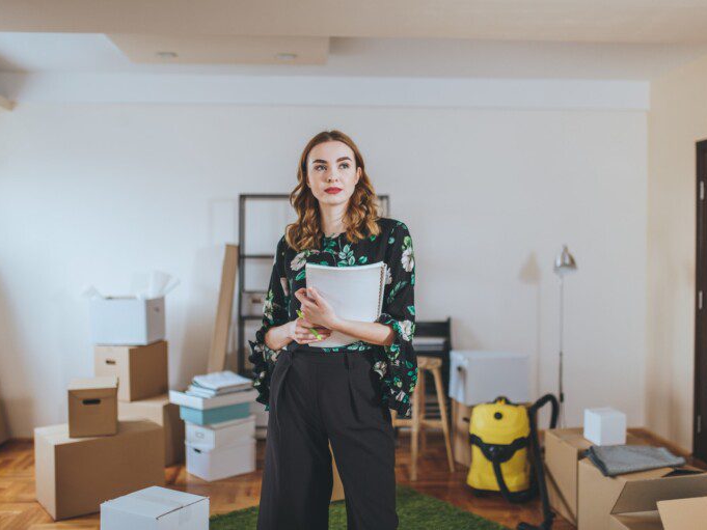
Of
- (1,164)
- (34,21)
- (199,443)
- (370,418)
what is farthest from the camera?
(1,164)

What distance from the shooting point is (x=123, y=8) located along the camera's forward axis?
2.50 meters

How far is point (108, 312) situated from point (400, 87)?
2.42m

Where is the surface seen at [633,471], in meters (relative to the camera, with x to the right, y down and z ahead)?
(1.16, 0.85, 2.48)

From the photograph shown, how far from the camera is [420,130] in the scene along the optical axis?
4207 mm

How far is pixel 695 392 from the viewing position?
12.2ft

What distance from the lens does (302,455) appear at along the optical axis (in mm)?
1474

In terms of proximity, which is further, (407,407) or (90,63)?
(90,63)

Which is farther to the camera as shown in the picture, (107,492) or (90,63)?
(90,63)

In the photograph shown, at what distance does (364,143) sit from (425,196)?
0.56 meters

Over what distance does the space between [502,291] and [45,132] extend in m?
3.34

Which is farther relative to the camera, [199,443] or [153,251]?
[153,251]

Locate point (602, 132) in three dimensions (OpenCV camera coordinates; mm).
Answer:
(1772, -945, 4271)

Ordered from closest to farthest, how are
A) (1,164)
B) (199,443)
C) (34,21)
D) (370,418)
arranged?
(370,418), (34,21), (199,443), (1,164)

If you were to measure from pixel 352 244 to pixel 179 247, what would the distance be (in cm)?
290

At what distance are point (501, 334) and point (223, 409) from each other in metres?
2.00

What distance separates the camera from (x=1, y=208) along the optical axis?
4068 millimetres

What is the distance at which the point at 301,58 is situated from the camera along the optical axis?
141 inches

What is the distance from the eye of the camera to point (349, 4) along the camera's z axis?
245 centimetres

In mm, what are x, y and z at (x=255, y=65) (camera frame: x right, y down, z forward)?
(-628, -1283, 3863)

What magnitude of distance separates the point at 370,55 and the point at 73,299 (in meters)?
2.56

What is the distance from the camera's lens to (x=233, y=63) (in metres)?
3.70

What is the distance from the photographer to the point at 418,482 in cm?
334
